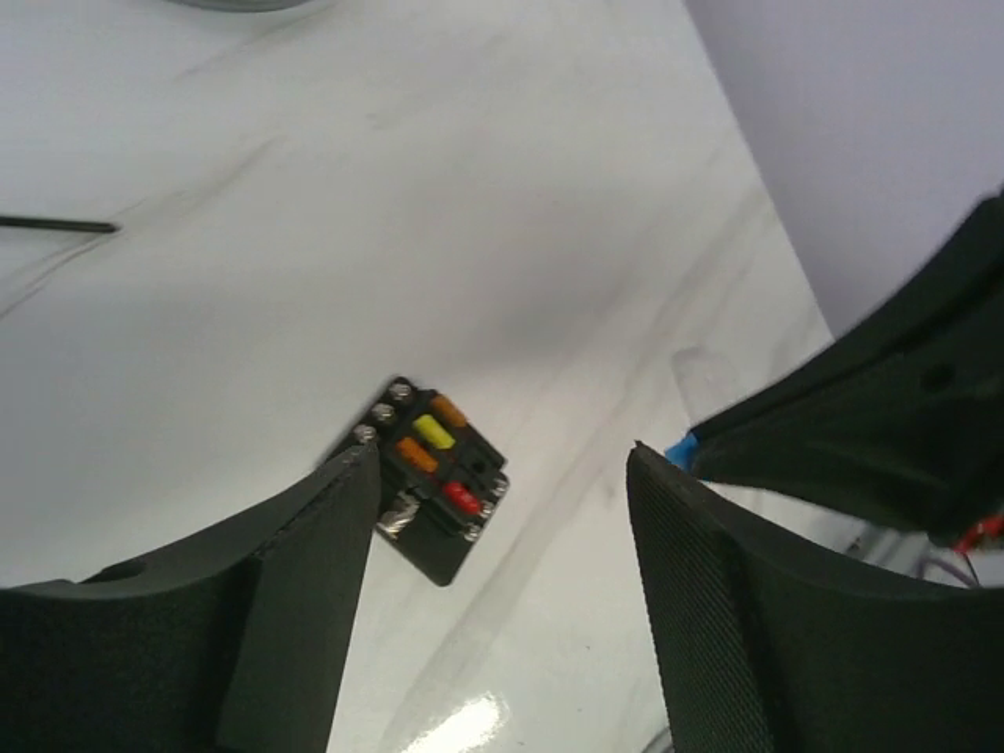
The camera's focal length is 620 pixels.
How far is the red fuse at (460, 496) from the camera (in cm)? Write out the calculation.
Actual span ≈ 2.1 cm
Endpoints: (447, 483), (478, 514)
Span in pixels = √((478 - 447)² + (514 - 483)²) = 44 px
Distance = focal length × actual span / span in pixels = 620 × 2.1 / 44 = 29.6 cm
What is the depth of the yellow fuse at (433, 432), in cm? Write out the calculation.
Actual span ≈ 1.9 cm
Endpoints: (419, 418), (448, 447)
Span in pixels = √((448 - 419)² + (447 - 418)²) = 41 px
Distance = focal length × actual span / span in pixels = 620 × 1.9 / 41 = 28.7 cm
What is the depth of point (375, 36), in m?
0.389
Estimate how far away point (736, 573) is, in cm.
8.0
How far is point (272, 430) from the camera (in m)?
0.273
